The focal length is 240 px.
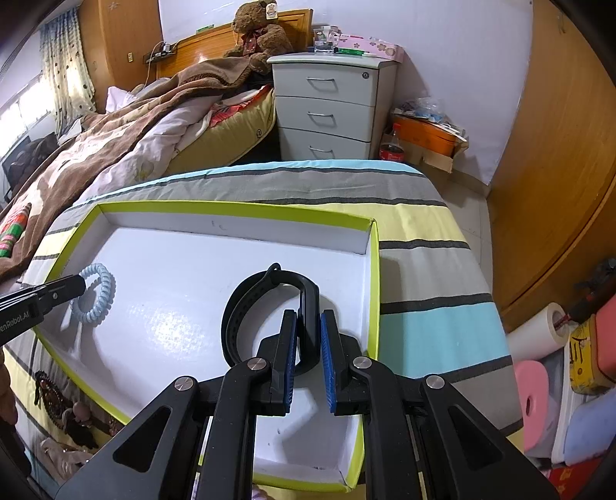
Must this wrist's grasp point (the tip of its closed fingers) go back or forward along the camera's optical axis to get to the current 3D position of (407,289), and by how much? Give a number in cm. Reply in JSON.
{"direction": "forward", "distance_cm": 2.0}

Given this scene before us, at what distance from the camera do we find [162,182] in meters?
0.24

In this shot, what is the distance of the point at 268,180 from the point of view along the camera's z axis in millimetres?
225

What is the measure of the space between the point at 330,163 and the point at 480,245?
0.91m

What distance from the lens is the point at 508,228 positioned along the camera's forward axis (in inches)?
25.75

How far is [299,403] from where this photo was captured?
10.8 cm

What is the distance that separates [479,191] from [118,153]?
1.59 m

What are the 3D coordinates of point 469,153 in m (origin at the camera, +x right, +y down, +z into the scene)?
(0.838, -0.538, 0.915)

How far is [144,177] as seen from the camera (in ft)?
1.52

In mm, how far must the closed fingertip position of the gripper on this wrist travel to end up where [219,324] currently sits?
55

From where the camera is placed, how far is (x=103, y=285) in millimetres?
142

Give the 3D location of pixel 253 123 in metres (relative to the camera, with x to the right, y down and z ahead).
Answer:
(-0.197, -0.497, 0.758)

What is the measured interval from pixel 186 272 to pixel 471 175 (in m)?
1.35

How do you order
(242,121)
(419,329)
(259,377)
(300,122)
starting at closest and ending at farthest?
(259,377) < (419,329) < (242,121) < (300,122)

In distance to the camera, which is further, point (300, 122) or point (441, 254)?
point (300, 122)

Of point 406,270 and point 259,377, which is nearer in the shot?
point 259,377

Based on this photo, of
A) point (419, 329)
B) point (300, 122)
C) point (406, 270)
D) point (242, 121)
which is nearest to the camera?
point (419, 329)

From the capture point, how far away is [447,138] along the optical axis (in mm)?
768

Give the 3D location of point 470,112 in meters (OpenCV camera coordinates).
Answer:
(0.781, -0.695, 0.766)

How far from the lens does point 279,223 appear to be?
16.2cm

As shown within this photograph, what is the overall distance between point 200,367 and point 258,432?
0.05m

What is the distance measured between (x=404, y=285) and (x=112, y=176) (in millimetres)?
612

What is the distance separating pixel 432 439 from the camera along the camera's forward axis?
0.05 metres

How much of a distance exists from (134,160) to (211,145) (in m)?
0.29

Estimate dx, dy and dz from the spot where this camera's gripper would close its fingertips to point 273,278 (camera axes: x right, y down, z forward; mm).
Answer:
(-20, -25, 9)

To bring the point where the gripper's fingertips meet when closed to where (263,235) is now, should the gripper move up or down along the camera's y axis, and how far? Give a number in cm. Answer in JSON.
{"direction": "up", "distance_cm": 5.4}

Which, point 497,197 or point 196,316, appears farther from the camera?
point 497,197
